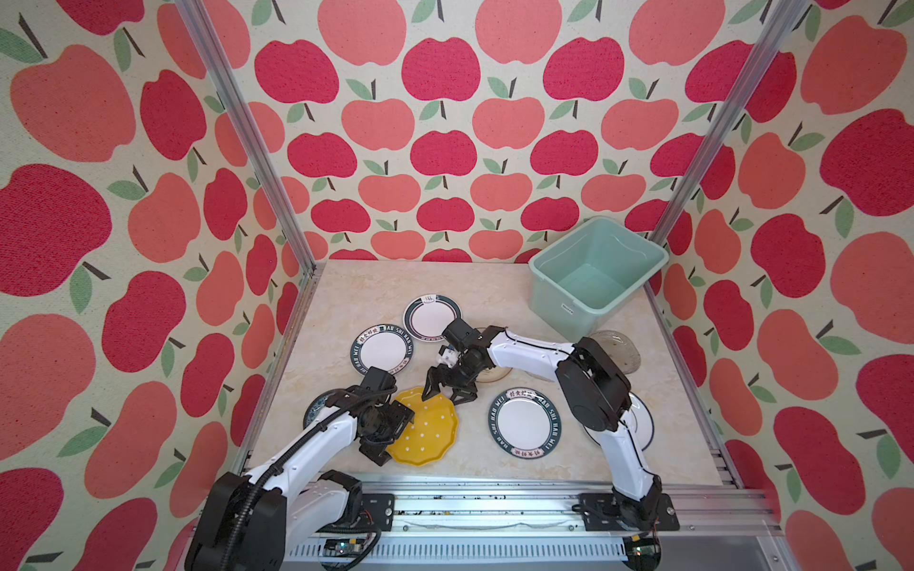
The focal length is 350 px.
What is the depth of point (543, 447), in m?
0.835
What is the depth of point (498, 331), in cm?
72.5
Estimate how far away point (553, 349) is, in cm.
60.1
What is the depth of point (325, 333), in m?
1.063
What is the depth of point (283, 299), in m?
1.097
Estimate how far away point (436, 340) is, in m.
1.024
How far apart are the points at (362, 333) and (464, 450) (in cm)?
44.5
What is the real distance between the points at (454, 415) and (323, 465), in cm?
40.1
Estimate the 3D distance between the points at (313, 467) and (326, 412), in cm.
9.8
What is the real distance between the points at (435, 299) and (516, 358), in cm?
51.7
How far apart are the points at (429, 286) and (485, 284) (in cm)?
19.0
